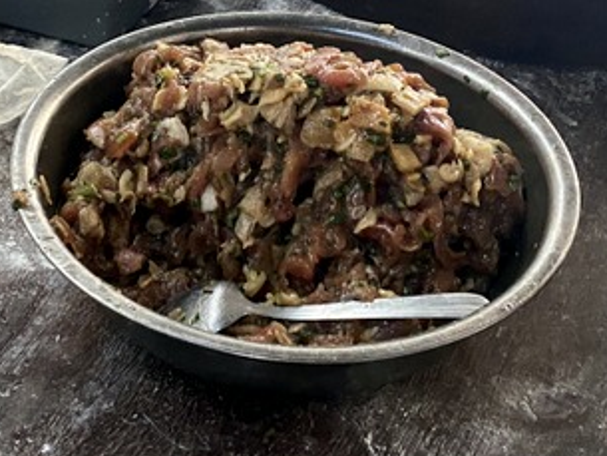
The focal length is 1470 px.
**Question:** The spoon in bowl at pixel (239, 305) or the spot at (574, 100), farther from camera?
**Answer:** The spot at (574, 100)

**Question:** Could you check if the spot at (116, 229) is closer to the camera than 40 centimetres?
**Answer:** No

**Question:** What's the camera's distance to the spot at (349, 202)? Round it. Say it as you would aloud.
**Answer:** Ninety centimetres

